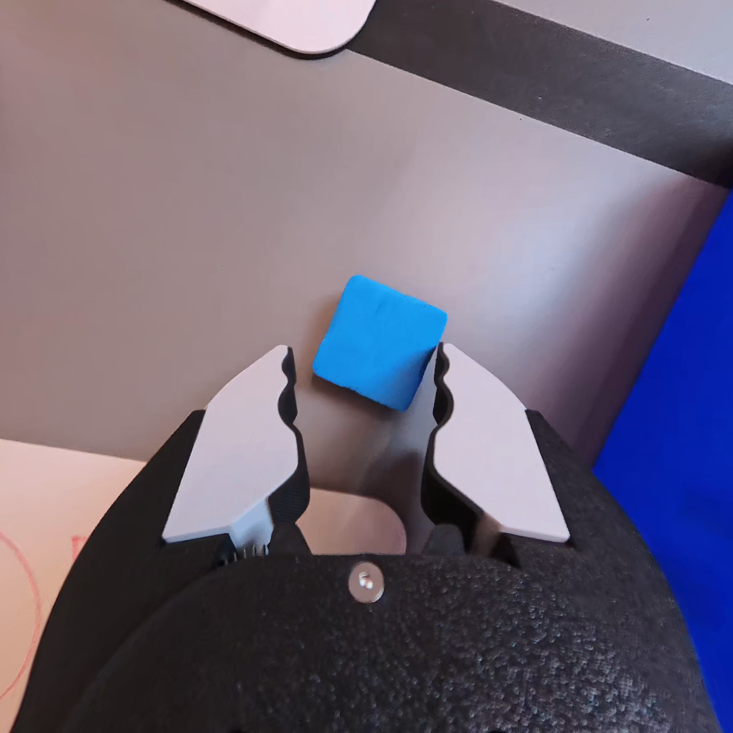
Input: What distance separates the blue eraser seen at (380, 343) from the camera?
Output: 14.0 cm
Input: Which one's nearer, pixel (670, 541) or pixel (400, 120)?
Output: pixel (670, 541)
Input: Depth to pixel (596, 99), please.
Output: 15.5 cm
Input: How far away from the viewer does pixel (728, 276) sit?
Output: 12.9 cm
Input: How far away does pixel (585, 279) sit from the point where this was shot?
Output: 15.6 cm
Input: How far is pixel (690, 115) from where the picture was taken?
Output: 15.3 cm
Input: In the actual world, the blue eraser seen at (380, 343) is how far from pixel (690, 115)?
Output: 19.3 cm
